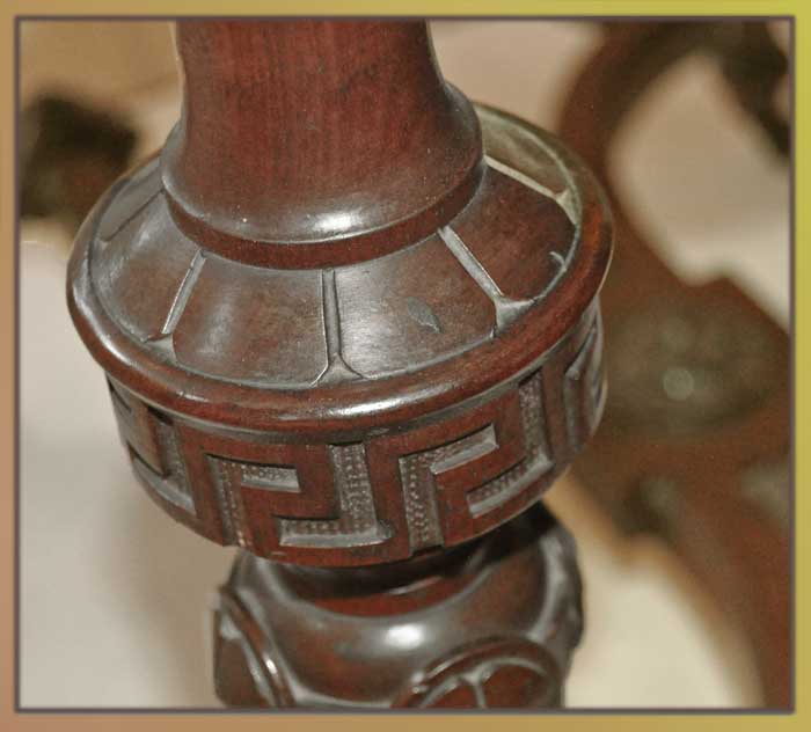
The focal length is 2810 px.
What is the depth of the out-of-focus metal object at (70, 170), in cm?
103.0
